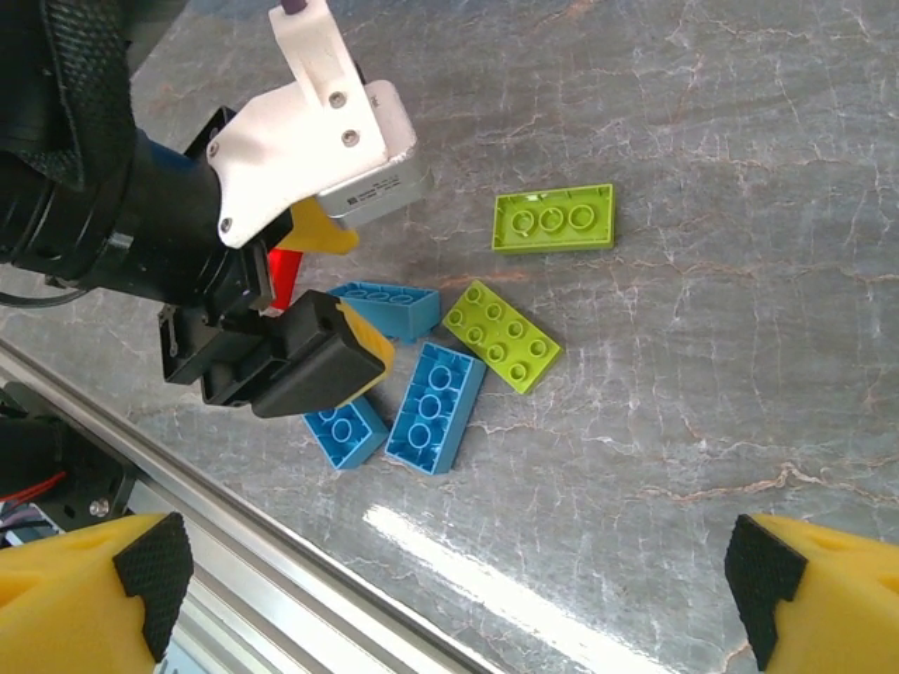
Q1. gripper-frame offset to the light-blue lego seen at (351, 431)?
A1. left: 5.8 centimeters; down: 11.2 centimeters; forward: 18.3 centimeters

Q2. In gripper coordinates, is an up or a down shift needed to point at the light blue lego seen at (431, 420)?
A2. down

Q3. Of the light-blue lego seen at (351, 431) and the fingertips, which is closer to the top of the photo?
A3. the light-blue lego seen at (351, 431)

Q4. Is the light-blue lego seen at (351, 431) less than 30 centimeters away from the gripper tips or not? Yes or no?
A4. yes

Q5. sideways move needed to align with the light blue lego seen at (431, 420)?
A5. left: 1.3 centimeters

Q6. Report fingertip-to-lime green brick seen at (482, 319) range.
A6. approx. 21.1 centimeters

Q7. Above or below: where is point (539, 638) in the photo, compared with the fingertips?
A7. below

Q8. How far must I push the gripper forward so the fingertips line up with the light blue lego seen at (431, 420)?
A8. approx. 17.4 centimeters

